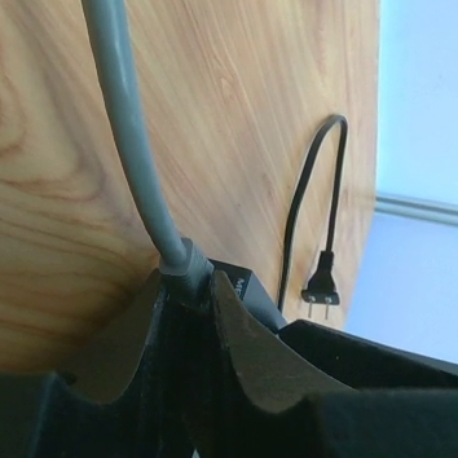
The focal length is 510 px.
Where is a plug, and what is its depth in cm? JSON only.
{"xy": [320, 291], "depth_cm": 38.7}
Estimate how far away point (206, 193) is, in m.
0.178
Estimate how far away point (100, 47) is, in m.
0.094
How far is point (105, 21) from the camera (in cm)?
9.2
